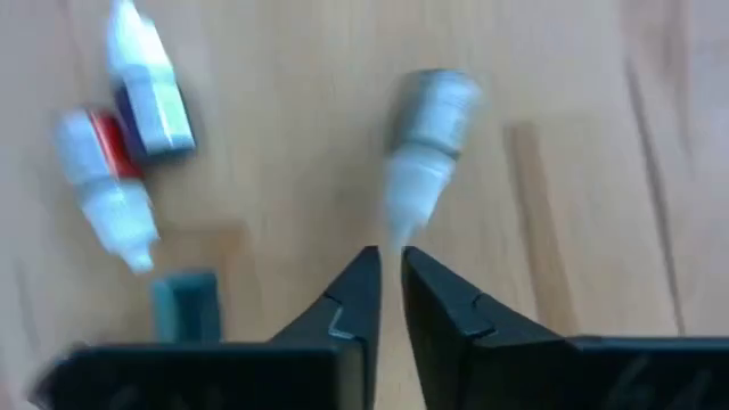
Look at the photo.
Going left to right through the image, is the dark teal cap at [187, 306] the first of the dark teal cap at [187, 306] and the grey-capped bottle at [431, 114] you would count?
Options: no | yes
Answer:
yes
If the red-labelled bottle at [98, 171] were mistakenly moved to exactly where the grey-capped bottle at [431, 114] is, would it shift to the left or right?
Options: left | right
Answer:
right
Suppose you stand behind the camera facing the same way. Which shoulder, right or left, is the red-labelled bottle at [98, 171] farther from?
Options: right | left
Answer:
right
If pixels are streamed from the bottom row upward, does the red-labelled bottle at [98, 171] arrive before the dark teal cap at [187, 306]?
Options: no | yes
Answer:
no
As the wrist camera sees it, which direction, right or left, takes the gripper away from contact with the dark teal cap at [187, 306]?
Options: left | right
Answer:
right
